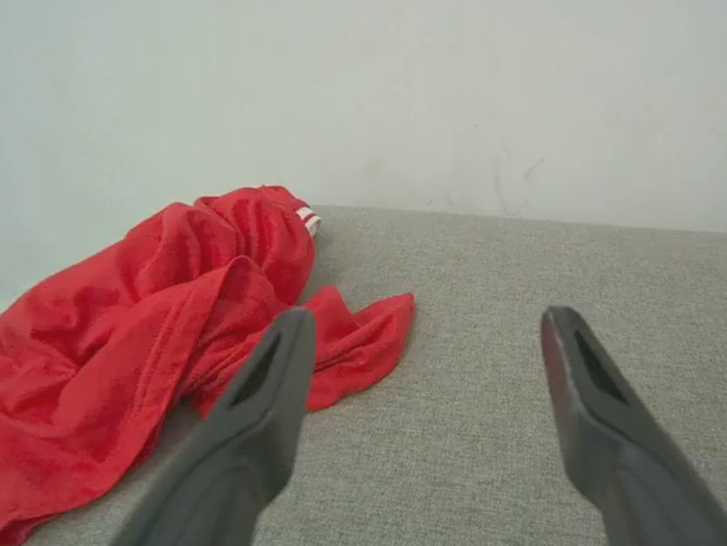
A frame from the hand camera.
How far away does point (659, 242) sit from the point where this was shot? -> around 424mm
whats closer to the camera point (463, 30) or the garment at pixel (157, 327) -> the garment at pixel (157, 327)
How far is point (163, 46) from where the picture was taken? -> around 671mm
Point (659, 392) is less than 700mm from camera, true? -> yes
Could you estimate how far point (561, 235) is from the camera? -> around 449mm
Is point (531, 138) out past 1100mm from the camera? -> no
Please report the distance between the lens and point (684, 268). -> around 383mm
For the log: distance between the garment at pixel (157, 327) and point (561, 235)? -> around 300mm
